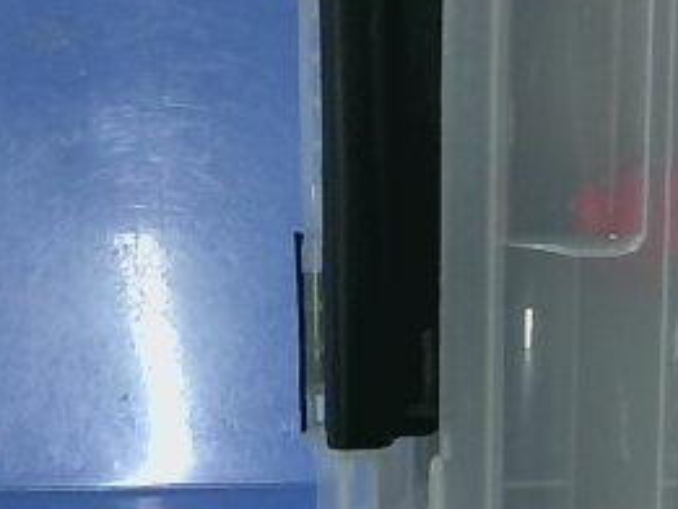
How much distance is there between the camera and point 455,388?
308mm

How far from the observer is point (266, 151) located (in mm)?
467

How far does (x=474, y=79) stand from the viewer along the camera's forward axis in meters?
0.30

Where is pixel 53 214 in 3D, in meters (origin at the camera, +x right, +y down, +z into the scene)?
(-0.109, -0.016, 0.473)

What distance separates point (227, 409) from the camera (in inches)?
18.88

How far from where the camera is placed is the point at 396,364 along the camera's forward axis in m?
0.31

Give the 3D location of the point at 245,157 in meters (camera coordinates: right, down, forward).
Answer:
(-0.036, -0.038, 0.467)

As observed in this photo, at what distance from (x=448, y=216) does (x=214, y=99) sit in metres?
0.19

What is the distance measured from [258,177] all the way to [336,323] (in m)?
0.17

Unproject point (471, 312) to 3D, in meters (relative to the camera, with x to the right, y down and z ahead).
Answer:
(0.034, 0.015, 0.305)

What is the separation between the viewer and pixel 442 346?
306mm

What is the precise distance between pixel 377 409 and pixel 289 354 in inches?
6.78

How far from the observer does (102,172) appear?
470mm

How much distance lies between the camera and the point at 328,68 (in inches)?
11.53

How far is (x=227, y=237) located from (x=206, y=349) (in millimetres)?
45

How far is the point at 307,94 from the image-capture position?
308 millimetres
